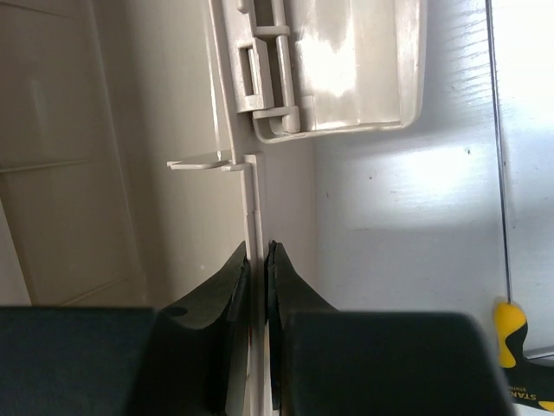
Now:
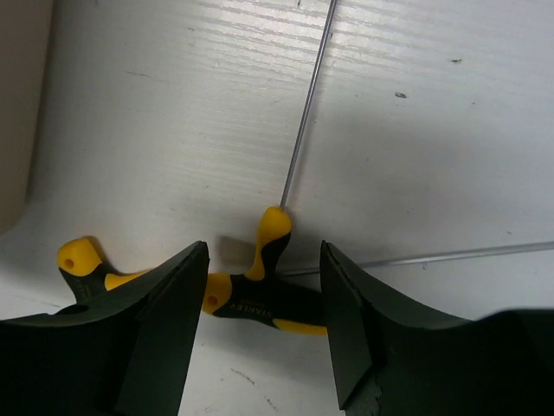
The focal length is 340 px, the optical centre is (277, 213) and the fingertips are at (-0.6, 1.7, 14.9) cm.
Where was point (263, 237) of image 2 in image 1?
[503, 330]
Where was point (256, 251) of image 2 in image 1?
[500, 342]
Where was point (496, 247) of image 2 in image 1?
out of view
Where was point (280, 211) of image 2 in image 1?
[511, 306]
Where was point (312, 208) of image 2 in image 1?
[538, 296]
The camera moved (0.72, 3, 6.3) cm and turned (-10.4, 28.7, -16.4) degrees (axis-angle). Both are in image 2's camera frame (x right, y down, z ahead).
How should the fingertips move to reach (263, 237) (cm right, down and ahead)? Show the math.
In image 1: (503, 330)
Lens distortion: small
Without the rotation = (503, 330) rotated by (10.4, -28.7, 16.4) degrees = (278, 278)
Parallax in y = 278 - 237 = 41 px
Pixels from centre = 278 - 213 = 65 px
Depth = (focal length · move down - pixels from centre · move ahead) / parallax = (340 · 3 - 65 · 6.3) / 41 = (1020 - 409.5) / 41 = 610.5 / 41 = 14.9 cm
Right of the camera = (x - centre x) · depth / focal length = (263 - 277) · 14.9 / 340 = -0.6 cm
Down from the camera = (y - centre y) · depth / focal length = (237 - 213) · 14.9 / 340 = 1.1 cm
Offset = (right, down, depth) - fingertips = (-0.6, 1.1, 14.9) - (-0.6, 1.7, 14.9) = (0.0, -0.6, 0.0) cm
Between the fingers? yes
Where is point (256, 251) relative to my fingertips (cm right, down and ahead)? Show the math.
In image 1: (500, 342)
Lens distortion: small
Without the rotation = (500, 342) rotated by (10.4, -28.7, 16.4) degrees = (273, 287)
Parallax in y = 287 - 251 = 36 px
Pixels from centre = 287 - 213 = 74 px
Depth = (focal length · move down - pixels from centre · move ahead) / parallax = (340 · 3 - 74 · 6.3) / 36 = (1020 - 466.2) / 36 = 553.8 / 36 = 15.4 cm
Right of the camera = (x - centre x) · depth / focal length = (256 - 277) · 15.4 / 340 = -1.0 cm
Down from the camera = (y - centre y) · depth / focal length = (251 - 213) · 15.4 / 340 = 1.7 cm
Offset = (right, down, depth) - fingertips = (-1.0, 1.7, 15.4) - (-0.6, 1.7, 14.9) = (-0.4, 0.0, 0.5) cm
Between the fingers? yes
